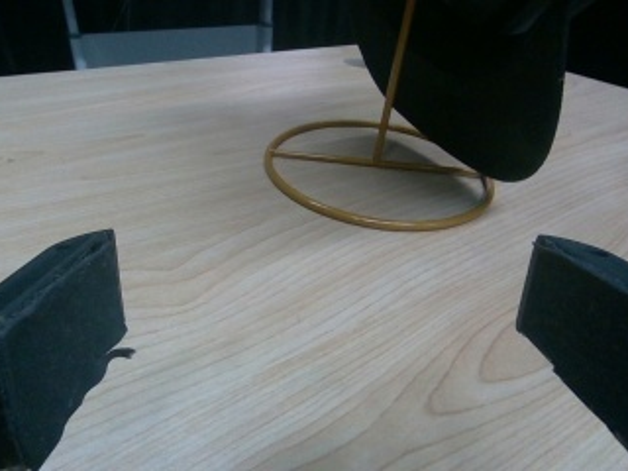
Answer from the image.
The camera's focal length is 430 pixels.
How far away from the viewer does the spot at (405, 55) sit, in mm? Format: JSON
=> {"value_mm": 275}
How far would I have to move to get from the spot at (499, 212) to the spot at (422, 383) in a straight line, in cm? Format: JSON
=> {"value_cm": 15.0}
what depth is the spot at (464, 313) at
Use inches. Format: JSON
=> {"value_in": 7.8}
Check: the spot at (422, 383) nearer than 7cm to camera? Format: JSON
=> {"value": false}
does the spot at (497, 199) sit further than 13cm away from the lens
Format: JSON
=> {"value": true}
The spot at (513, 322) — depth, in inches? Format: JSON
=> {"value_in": 7.7}
